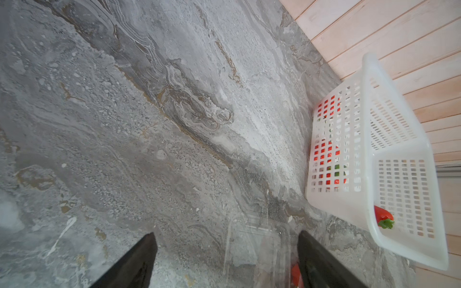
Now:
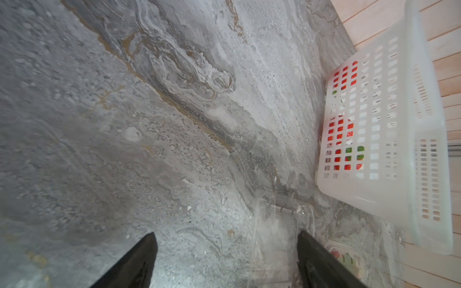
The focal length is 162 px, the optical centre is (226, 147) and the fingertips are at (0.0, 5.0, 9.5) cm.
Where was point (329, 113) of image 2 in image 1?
[315, 137]
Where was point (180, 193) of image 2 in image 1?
[191, 198]
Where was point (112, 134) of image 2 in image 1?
[148, 154]
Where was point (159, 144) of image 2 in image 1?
[178, 162]
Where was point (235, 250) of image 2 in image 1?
[233, 247]
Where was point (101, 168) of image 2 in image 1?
[140, 177]
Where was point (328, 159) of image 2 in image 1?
[314, 175]
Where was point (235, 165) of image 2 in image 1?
[233, 179]
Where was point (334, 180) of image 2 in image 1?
[319, 194]
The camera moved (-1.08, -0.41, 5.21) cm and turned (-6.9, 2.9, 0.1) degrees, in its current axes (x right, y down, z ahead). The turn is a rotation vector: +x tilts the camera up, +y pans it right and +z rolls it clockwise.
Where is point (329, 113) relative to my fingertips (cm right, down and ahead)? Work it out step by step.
In image 1: (315, 137)
Lens distortion: small
Without the rotation = (315, 137) rotated by (6.9, -2.9, -0.1) degrees = (306, 118)
Shift in x = 306 - 329 = -23 px
Pixels from centre = 306 - 226 = 80 px
Depth = (focal length × move right - pixels from centre × move ahead) / shift = (162 × (-1.08) - 80 × 5.21) / (-23) = (-174.96 - 416.8) / (-23) = -591.76 / (-23) = 25.7 cm
Right of the camera ≈ 16.5 cm
Down from the camera ≈ -5.0 cm
Offset = (right, down, depth) - fingertips = (16.5, -5.0, 25.7) - (0.0, 5.0, 9.5) = (16.5, -10.0, 16.2) cm
Between the fingers? no
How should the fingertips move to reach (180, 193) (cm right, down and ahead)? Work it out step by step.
In image 1: (191, 198)
Lens distortion: small, but non-square pixels can throw off triangulation
Depth ≈ 13.4 cm
Right of the camera ≈ -3.8 cm
Down from the camera ≈ 3.6 cm
Offset = (right, down, depth) - fingertips = (-3.8, 3.6, 13.4) - (0.0, 5.0, 9.5) = (-3.8, -1.4, 3.9) cm
Between the fingers? no
